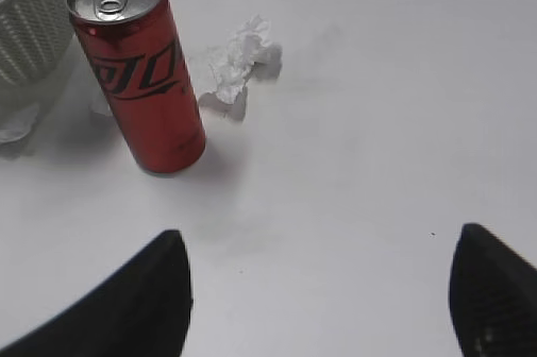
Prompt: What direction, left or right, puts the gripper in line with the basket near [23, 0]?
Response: Left

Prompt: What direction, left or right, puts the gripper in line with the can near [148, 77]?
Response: Left

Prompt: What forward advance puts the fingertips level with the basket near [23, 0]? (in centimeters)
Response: 26.8 cm

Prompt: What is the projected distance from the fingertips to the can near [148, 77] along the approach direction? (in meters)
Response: 0.207 m

